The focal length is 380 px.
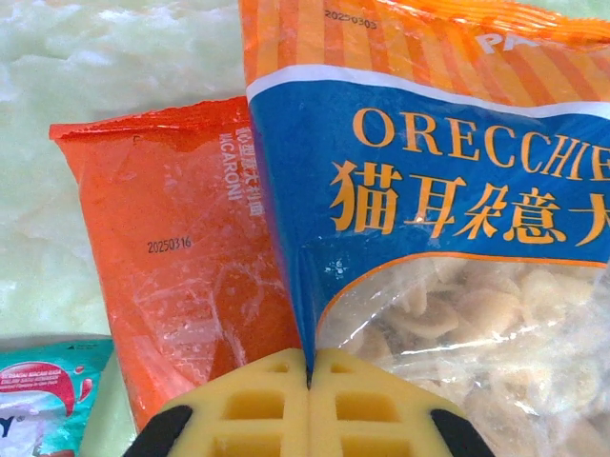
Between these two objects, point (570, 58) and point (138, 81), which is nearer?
point (138, 81)

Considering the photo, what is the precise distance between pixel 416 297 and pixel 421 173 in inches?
1.93

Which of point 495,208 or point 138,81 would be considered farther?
point 138,81

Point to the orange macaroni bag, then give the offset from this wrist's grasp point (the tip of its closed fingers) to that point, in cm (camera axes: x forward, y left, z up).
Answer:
(181, 248), offset (4.0, 4.6, 2.3)

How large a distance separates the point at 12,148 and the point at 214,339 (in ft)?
0.453

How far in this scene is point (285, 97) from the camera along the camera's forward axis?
14.2 cm

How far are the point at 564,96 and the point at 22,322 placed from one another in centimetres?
28.6

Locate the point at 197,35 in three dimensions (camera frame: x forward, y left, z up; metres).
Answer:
(0.190, 0.055, 0.099)

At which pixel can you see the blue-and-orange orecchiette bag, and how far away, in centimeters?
(438, 190), 14.8 centimeters

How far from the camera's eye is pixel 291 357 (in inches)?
3.30

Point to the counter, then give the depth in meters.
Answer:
(114, 57), 0.183 meters

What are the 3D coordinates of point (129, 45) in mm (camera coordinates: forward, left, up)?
(185, 88, 91)

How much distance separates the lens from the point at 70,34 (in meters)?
0.182

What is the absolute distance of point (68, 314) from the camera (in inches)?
6.64

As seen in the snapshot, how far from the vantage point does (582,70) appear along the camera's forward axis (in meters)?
0.206

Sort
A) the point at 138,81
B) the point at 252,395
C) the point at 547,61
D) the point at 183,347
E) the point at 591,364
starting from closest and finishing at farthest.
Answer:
the point at 252,395, the point at 183,347, the point at 591,364, the point at 138,81, the point at 547,61

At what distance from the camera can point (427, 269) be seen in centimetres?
13.9

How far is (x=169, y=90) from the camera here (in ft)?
0.608

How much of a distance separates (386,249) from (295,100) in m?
0.066

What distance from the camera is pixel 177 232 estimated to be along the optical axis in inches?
5.40
